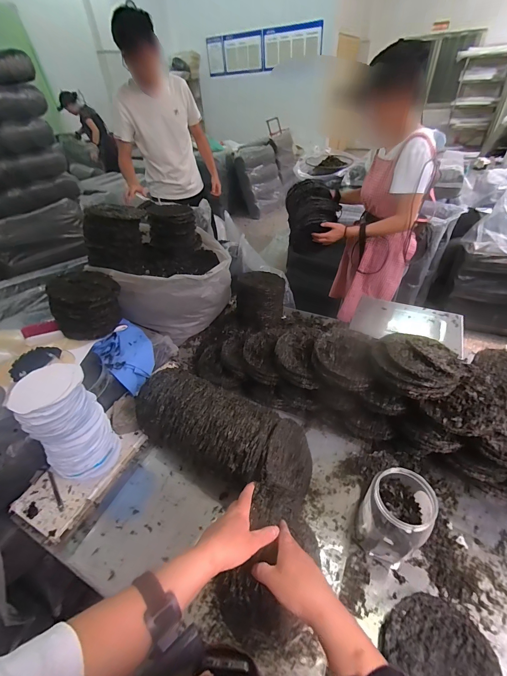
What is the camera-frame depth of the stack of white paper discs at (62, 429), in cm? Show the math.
Edge pixels: (32, 371), (105, 473)
Actual span parallel to the image plane ≈ 32.3 cm
Span in the image = √((105 - 32)² + (473 - 371)²) = 125 px
Focal length ≈ 300 px
Depth = focal length × actual span / span in the image = 300 × 32.3 / 125 = 77.5 cm
